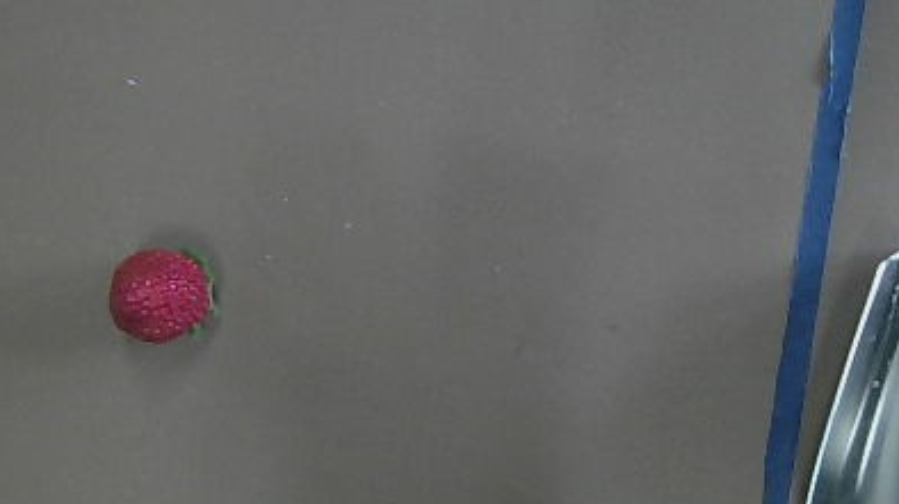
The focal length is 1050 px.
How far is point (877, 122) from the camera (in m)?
0.35
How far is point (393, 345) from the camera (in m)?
0.36
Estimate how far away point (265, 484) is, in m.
0.36
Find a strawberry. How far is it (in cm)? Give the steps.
Position in the image: (160, 297)
Endpoints: (162, 249), (162, 343)
Size in pixels = 343 - 249 = 94 px
Actual size ≈ 3.1 cm
Depth = focal length * actual size / size in pixels = 1050 * 3.1 / 94 = 34.6 cm
